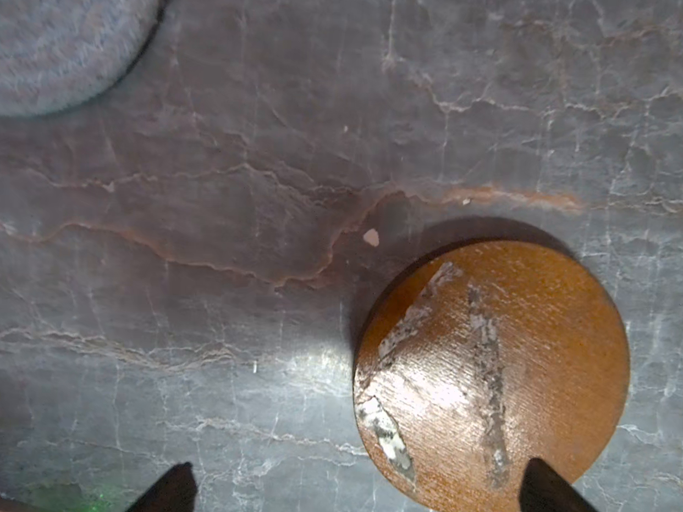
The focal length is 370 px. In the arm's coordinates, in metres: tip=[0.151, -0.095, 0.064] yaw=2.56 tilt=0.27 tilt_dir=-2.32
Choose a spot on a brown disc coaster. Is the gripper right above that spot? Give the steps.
Brown disc coaster: pixel (491, 363)
Where the gripper would land: (347, 370)
Error right in the image ≈ 0.056 m
Error up in the image ≈ 0.007 m
Image right, in the arm's axes = (cos(yaw), sin(yaw)) = (cos(2.56), sin(2.56)) = (-0.836, 0.549)
Image up, in the arm's axes = (-sin(yaw), cos(yaw)) = (-0.549, -0.836)
Move = error right · image right + error up · image up = 0.056 · (-0.836, 0.549) + 0.007 · (-0.549, -0.836) = (-0.051, 0.025) m
Target = tip + move = (0.151, -0.095) + (-0.051, 0.025) = (0.100, -0.070) m
Length of the move = √((-0.051)² + 0.025²) = 0.057 m
Lined up (within 0.02 m)? 0.057 ≥ 0.02, so no
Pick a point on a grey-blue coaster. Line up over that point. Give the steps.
Grey-blue coaster: pixel (11, 27)
Where the gripper would land: (347, 370)
Error right in the image ≈ -0.110 m
Error up in the image ≈ 0.119 m
Image right, in the arm's axes = (cos(yaw), sin(yaw)) = (cos(2.56), sin(2.56)) = (-0.836, 0.549)
Image up, in the arm's axes = (-sin(yaw), cos(yaw)) = (-0.549, -0.836)
Move = error right · image right + error up · image up = -0.110 · (-0.836, 0.549) + 0.119 · (-0.549, -0.836) = (0.027, -0.160) m
Target = tip + move = (0.151, -0.095) + (0.027, -0.160) = (0.178, -0.255) m
Length of the move = √(0.027² + (-0.160)²) = 0.162 m
Lined up before the move (within 0.02 m)? 0.162 ≥ 0.02, so no
